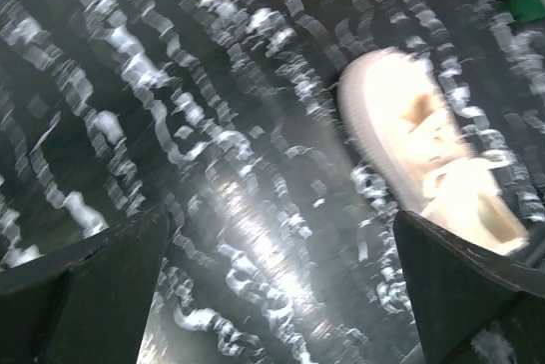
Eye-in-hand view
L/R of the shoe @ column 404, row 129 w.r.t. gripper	right
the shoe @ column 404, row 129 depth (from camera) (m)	0.377
